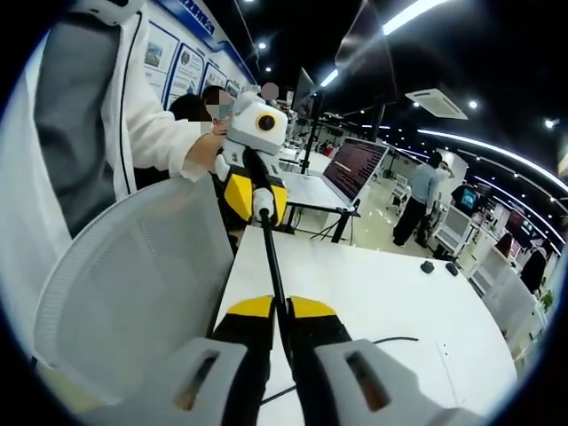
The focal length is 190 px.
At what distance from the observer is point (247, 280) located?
420mm

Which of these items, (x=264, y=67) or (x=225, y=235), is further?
(x=264, y=67)

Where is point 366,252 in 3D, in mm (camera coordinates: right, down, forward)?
(317, 151, 665)

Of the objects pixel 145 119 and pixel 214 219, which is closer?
pixel 145 119

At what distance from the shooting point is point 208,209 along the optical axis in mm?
395

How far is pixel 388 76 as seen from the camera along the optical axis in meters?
0.324

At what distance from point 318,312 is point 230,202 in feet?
0.435

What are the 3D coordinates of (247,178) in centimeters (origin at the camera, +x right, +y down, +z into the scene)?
(-3.8, -3.6, 18.7)

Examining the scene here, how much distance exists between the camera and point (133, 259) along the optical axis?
0.187 metres

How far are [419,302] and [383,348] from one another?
269mm

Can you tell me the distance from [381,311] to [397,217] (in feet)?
13.473

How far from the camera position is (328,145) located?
15.031ft

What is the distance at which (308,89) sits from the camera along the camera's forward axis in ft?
4.213

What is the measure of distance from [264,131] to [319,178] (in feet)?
2.188

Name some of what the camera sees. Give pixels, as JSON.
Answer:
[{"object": "wall posters", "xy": [164, 62]}]

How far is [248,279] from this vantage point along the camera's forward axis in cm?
42.4

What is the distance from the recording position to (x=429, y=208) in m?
2.015

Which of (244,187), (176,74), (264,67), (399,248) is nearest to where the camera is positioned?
(244,187)
